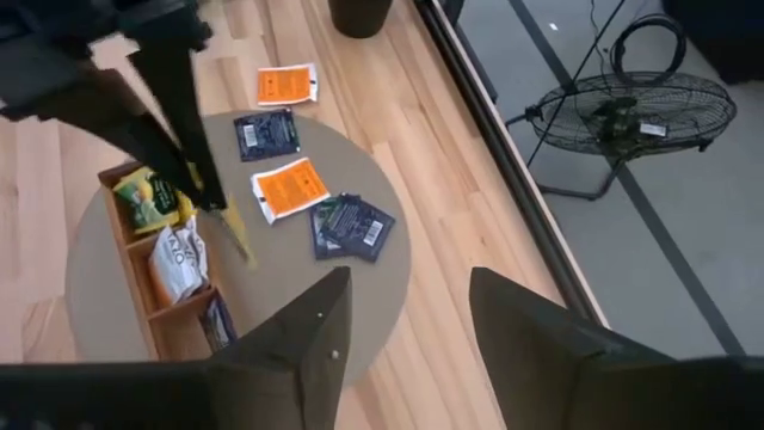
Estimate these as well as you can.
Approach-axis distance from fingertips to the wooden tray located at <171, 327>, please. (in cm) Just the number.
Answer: 23.0
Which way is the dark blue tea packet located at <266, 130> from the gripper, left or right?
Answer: left
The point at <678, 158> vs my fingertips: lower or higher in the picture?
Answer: Higher
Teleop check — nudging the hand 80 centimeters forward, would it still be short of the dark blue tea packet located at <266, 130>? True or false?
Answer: False
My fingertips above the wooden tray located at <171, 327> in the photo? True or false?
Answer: True
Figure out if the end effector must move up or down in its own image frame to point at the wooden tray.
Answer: down
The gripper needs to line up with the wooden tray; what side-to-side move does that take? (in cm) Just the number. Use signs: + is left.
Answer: +22.2
